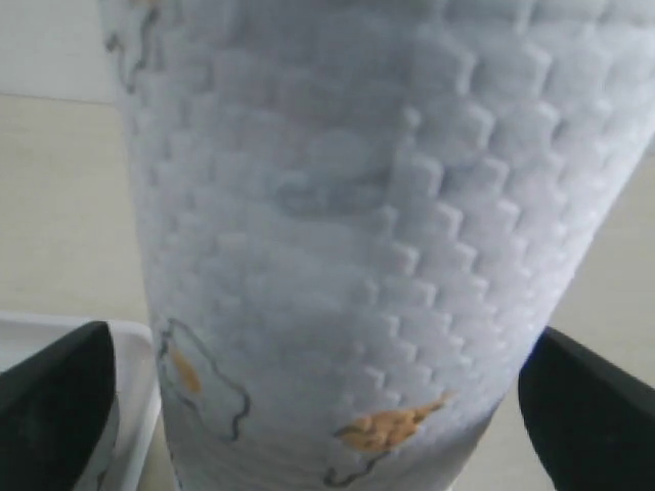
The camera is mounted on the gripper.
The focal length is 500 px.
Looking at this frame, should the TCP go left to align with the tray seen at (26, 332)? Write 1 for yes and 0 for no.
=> 1
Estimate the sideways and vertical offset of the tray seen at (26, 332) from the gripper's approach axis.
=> 6.4 inches left and 3.2 inches down
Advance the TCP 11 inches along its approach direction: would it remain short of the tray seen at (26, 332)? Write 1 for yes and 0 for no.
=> 0
